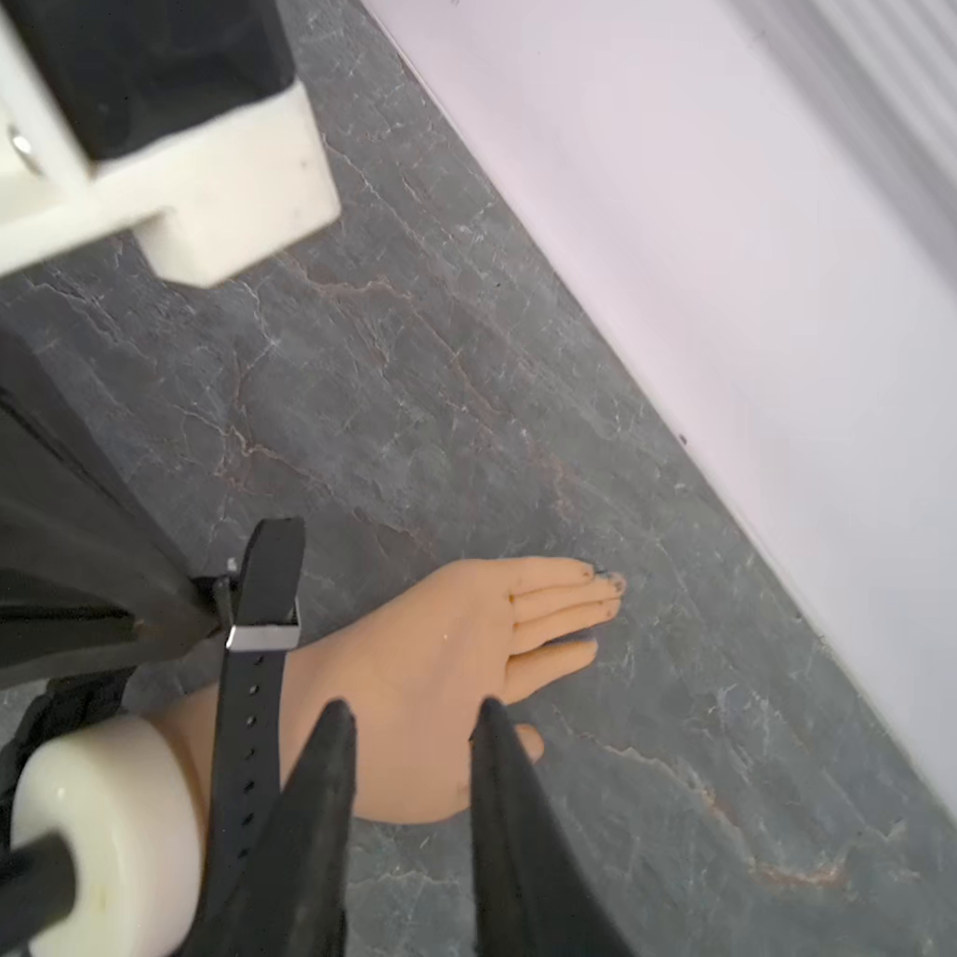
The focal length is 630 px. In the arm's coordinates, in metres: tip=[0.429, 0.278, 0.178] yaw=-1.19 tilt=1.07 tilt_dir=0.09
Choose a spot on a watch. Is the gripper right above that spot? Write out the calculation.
Watch: at (250, 712)
Going straight down, the gripper lands at: (279, 753)
Offset right in the image ≈ -0.008 m
Offset up in the image ≈ 0.007 m
Image right, in the arm's axes = (cos(yaw), sin(yaw)) = (cos(-1.19), sin(-1.19)) = (0.372, -0.928)
Image up, in the arm's axes = (-sin(yaw), cos(yaw)) = (0.928, 0.372)
Move = offset right * image right + offset up * image up = -0.008 * (0.372, -0.928) + 0.007 * (0.928, 0.372) = (0.004, 0.010) m
New position = tip + move = (0.429, 0.278) + (0.004, 0.010) = (0.433, 0.288) m
Distance to move = sqrt(0.004^2 + 0.010^2) = 0.011 m
Lined up (within 0.02 m)? 0.011 < 0.02, so yes
